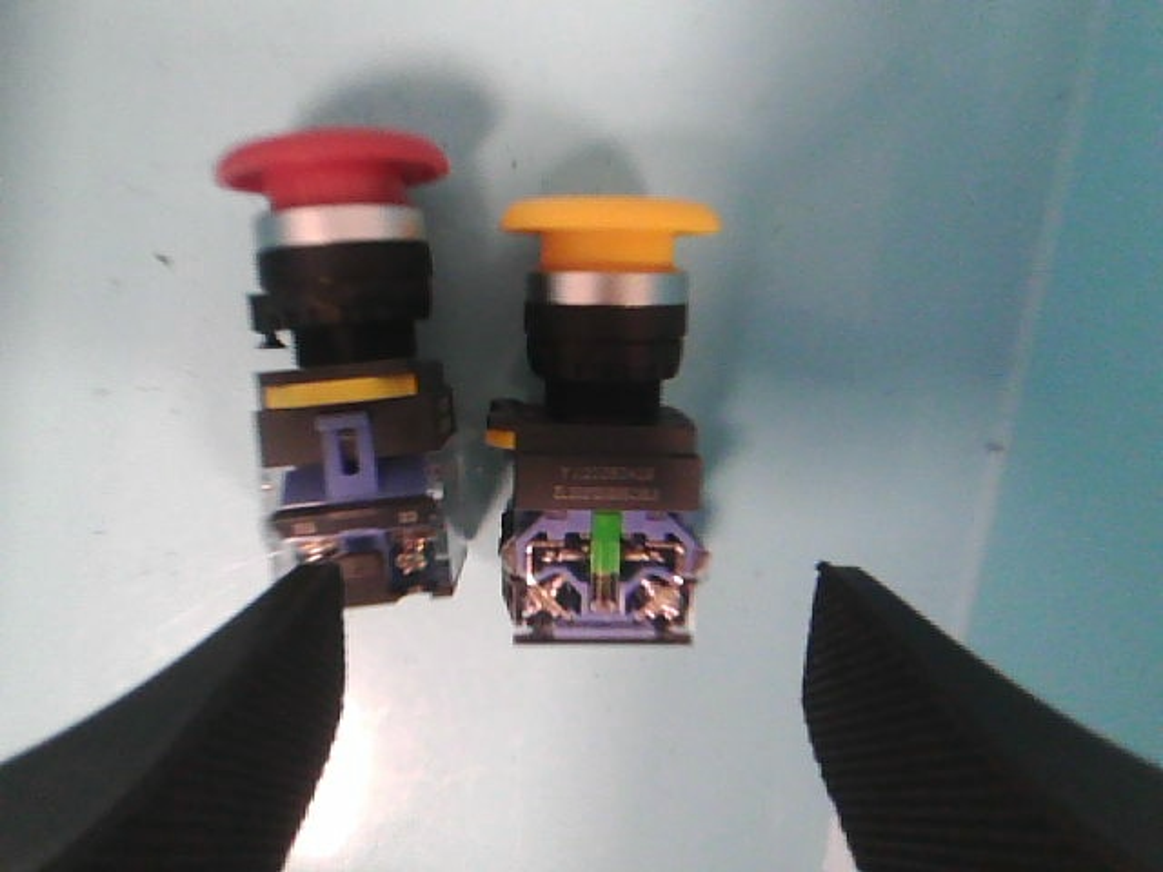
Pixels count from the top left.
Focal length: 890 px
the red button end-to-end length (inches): 1.5
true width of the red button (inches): 0.5
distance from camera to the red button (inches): 5.8
